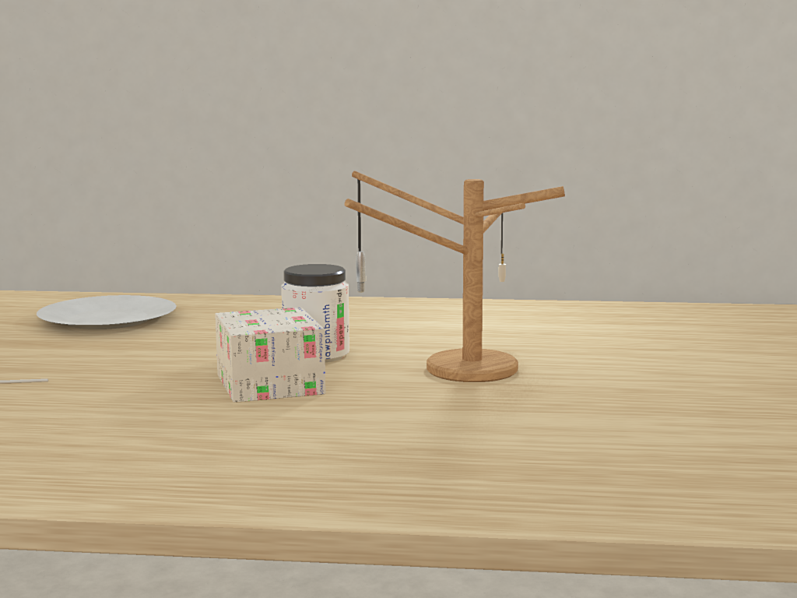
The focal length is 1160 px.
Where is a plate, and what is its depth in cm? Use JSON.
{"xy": [106, 311], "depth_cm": 167.7}
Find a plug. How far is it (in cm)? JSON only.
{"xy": [360, 271], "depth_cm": 144.2}
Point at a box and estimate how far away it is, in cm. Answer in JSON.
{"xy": [270, 354], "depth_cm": 125.3}
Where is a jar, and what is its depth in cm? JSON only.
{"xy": [321, 302], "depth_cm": 139.0}
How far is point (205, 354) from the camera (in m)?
1.453
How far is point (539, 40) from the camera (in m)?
4.786
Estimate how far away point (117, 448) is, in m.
1.111
